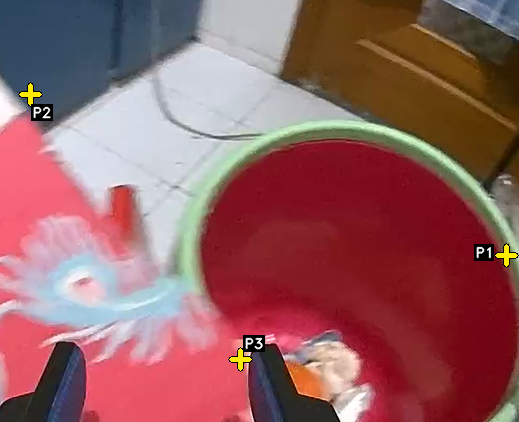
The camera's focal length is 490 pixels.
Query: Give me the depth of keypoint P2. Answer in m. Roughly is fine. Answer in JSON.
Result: {"result_m": 0.89}
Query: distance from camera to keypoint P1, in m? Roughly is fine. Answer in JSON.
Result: {"result_m": 0.32}
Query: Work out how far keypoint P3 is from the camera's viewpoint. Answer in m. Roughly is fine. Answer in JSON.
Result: {"result_m": 0.19}
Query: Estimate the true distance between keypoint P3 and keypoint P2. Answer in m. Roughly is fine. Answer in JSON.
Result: {"result_m": 0.88}
